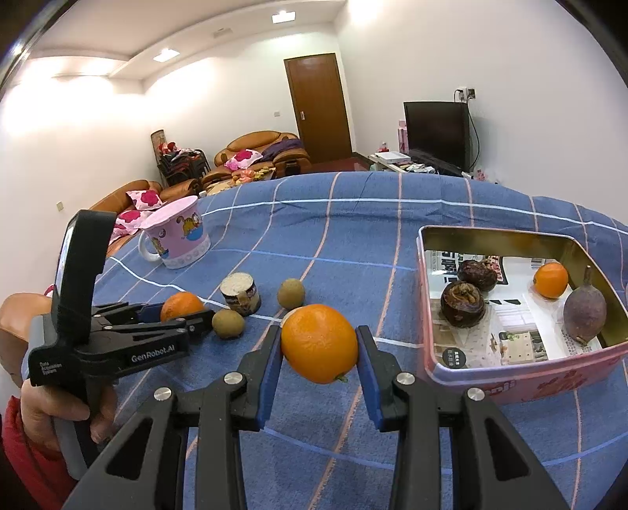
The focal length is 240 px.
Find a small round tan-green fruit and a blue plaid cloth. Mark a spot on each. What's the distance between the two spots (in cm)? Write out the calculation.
Small round tan-green fruit: pixel (227, 323), depth: about 19.1 cm
Blue plaid cloth: pixel (345, 231), depth: about 29.0 cm
Difference across the image: about 14.3 cm
Depth difference = 29.0 - 19.1 = 9.9 cm
Distance = sqrt(difference across the image^2 + depth difference^2) = sqrt(14.3^2 + 9.9^2) = 17.4 cm
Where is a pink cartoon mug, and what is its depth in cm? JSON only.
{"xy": [175, 231], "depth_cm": 29.2}
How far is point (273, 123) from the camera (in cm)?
357.3
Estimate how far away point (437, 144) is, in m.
1.388
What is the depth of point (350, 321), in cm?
19.4
